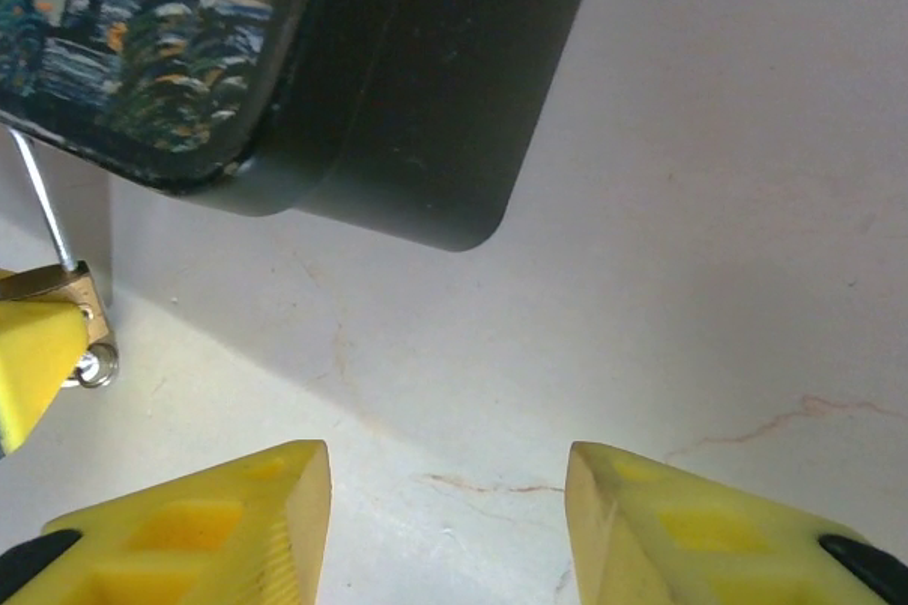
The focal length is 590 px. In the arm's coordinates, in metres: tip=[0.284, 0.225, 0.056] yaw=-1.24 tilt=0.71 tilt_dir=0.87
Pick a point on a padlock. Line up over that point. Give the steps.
Padlock: at (56, 286)
Where the gripper would land: (526, 430)
Error right in the picture ~ -0.143 m
Error up in the picture ~ 0.035 m
Picture right, in the arm's axes = (cos(yaw), sin(yaw)) = (cos(-1.24), sin(-1.24)) = (0.325, -0.946)
Picture up, in the arm's axes = (-sin(yaw), cos(yaw)) = (0.946, 0.325)
Move = error right * picture right + error up * picture up = -0.143 * (0.325, -0.946) + 0.035 * (0.946, 0.325) = (-0.013, 0.147) m
Goal = tip + move = (0.284, 0.225) + (-0.013, 0.147) = (0.271, 0.372) m
Distance to move = sqrt((-0.013)**2 + 0.147**2) = 0.148 m
Already lined up (within 0.02 m)? 0.148 >= 0.02, so no
